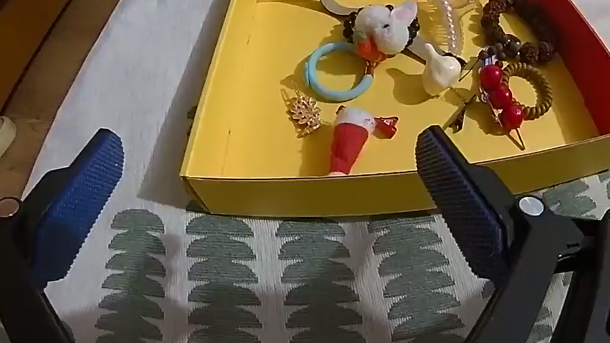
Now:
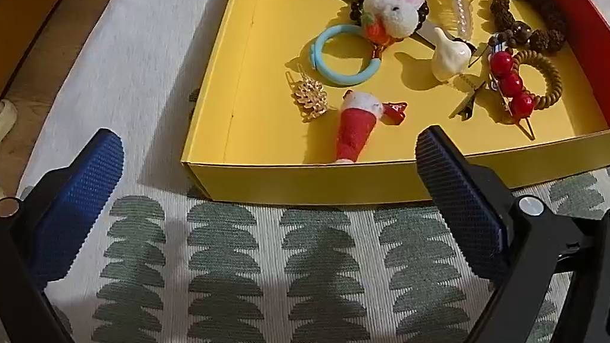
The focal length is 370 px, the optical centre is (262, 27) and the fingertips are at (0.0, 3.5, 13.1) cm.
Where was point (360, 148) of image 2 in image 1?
[352, 162]
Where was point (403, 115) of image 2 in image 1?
[394, 129]
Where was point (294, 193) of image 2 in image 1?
[290, 205]
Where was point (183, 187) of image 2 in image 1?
[182, 201]
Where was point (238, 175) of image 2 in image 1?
[236, 187]
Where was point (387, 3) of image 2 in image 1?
[378, 21]
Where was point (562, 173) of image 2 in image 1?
[553, 181]
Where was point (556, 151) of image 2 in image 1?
[546, 159]
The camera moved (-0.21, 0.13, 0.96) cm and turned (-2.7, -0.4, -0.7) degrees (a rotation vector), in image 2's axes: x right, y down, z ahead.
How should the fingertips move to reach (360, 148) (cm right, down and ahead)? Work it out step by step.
In image 1: (352, 162)
Lens distortion: small
With the camera's turn undone = (352, 162) rotated by (2.7, 0.4, 0.7) degrees = (352, 144)
Disparity in x = 352 - 360 = -8 px, too small to triangulate
Estimated depth ~ 21.7 cm
Right of the camera ~ 6.1 cm
Down from the camera ~ 7.6 cm
Offset = (right, down, depth) - fingertips = (6.1, 7.6, 21.7) - (0.0, 3.5, 13.1) = (6.1, 4.1, 8.6) cm
Between the fingers? no
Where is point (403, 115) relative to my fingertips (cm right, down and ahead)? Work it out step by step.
In image 1: (394, 129)
Lens distortion: too large to triangulate
Estimated depth ~ 24.3 cm
Right of the camera ~ 9.9 cm
Down from the camera ~ 6.2 cm
Offset = (right, down, depth) - fingertips = (9.9, 6.2, 24.3) - (0.0, 3.5, 13.1) = (9.9, 2.7, 11.2) cm
Between the fingers? no
